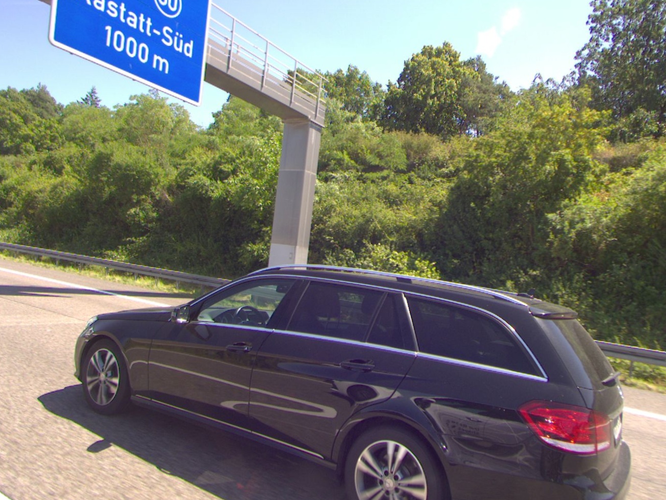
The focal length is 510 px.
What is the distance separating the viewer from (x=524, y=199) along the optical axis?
686 inches

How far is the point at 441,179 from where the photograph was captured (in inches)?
949

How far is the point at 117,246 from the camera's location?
27.8 meters

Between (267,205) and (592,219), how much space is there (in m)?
12.1

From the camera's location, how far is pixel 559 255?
15842 mm

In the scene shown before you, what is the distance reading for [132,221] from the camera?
27.2 m

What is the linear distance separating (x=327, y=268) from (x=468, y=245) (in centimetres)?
555

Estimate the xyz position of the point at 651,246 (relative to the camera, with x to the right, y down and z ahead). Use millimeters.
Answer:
(9631, -117, 14809)

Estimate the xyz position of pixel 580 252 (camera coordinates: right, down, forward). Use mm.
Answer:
(8308, 87, 16514)

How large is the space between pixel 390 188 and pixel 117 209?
16340mm

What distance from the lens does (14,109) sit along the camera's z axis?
61.5m

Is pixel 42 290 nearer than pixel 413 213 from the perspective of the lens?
Yes

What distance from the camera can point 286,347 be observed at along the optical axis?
137 inches

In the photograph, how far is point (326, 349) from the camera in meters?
3.36

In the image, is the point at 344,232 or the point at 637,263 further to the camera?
the point at 344,232

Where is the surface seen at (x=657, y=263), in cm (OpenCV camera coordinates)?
(1007, 40, 1518)

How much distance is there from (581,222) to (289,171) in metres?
10.4

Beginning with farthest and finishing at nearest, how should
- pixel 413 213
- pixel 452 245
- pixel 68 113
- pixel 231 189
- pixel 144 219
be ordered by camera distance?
pixel 68 113
pixel 144 219
pixel 231 189
pixel 413 213
pixel 452 245

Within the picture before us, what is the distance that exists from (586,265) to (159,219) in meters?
20.7

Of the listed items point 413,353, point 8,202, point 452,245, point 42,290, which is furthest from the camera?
point 8,202

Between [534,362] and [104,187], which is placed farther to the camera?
[104,187]

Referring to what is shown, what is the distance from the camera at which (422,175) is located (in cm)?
2465

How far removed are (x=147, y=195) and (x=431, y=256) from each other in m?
16.9
